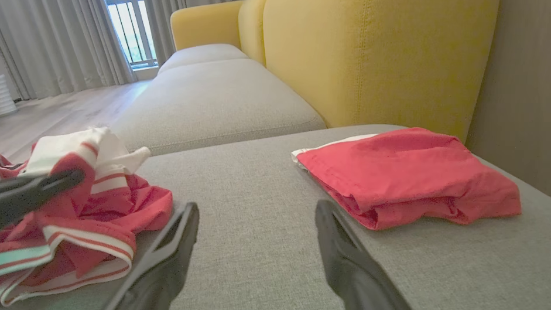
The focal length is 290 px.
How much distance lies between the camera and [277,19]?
122.6cm

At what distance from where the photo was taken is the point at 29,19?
3023mm

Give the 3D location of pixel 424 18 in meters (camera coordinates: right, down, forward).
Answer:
(0.272, -0.249, 0.574)

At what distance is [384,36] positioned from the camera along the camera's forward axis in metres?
0.58

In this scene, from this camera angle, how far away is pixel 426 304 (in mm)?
193

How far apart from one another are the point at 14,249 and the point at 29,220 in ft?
0.08

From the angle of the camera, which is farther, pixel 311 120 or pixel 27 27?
pixel 27 27

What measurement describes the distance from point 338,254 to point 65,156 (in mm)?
230

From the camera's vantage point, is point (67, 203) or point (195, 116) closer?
point (67, 203)

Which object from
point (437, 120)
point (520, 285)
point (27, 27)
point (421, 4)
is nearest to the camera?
point (520, 285)

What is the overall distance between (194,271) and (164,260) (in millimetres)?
162

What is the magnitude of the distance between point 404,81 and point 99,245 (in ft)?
2.00

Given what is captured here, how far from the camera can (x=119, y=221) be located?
237 millimetres

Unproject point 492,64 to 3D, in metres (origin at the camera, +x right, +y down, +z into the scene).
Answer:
(0.452, -0.187, 0.646)

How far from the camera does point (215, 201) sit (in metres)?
0.30

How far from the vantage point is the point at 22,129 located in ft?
6.87

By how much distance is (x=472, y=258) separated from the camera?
0.744ft

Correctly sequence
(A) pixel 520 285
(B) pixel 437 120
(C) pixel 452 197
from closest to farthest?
(A) pixel 520 285 < (C) pixel 452 197 < (B) pixel 437 120

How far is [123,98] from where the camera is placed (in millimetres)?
2749

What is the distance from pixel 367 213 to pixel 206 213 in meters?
0.15

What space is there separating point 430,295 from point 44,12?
420.4 centimetres

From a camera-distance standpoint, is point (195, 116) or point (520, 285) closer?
point (520, 285)

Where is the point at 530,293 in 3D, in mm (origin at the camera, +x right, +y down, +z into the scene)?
(179, 96, 198)
